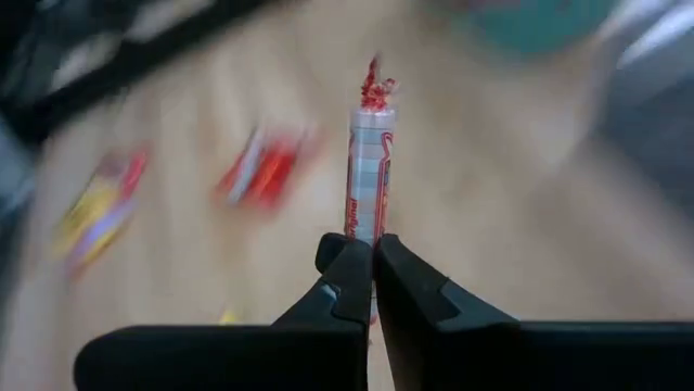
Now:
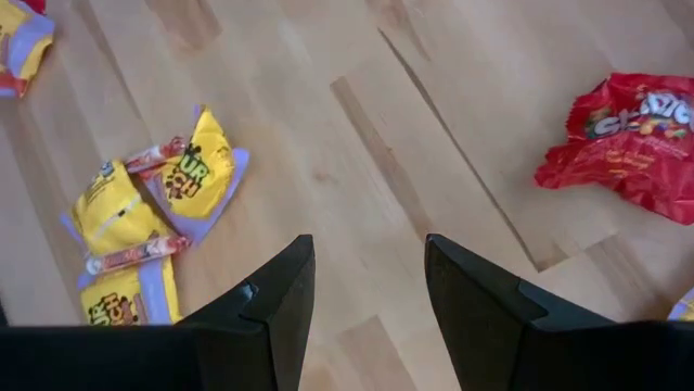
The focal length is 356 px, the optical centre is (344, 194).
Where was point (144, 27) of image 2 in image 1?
[190, 233]
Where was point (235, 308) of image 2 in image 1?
on the gripper
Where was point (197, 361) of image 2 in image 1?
on the gripper
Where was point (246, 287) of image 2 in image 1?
on the gripper
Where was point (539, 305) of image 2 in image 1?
on the gripper
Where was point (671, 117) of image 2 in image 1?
out of view
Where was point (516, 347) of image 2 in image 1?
on the gripper
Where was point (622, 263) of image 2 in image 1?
out of view
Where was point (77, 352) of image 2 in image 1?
on the gripper
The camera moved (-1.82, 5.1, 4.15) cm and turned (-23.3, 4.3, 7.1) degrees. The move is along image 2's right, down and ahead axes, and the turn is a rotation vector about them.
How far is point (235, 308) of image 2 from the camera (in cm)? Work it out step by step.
Match in image 1: it moves with the camera, so can't triangulate
Depth ≈ 6.2 cm
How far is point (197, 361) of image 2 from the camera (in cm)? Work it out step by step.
Match in image 1: it moves with the camera, so can't triangulate
Depth ≈ 3.4 cm
